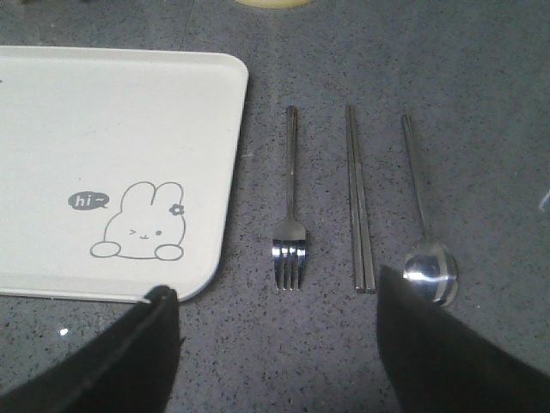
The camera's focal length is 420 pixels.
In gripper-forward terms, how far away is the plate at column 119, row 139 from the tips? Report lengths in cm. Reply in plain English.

The forward distance from the fingertips along the tool axis to the plate at column 119, row 139 is 27.2cm.

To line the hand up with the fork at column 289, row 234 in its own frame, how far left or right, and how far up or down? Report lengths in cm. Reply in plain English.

To center the fork at column 289, row 234 on the tool axis, the gripper moves 0.8cm right and 6.6cm down.

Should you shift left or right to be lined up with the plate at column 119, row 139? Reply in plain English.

To bring the tool in line with the plate at column 119, row 139, nudge it left.

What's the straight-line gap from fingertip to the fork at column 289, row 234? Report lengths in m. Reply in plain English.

The distance separating the fork at column 289, row 234 from the fingertips is 0.199m.

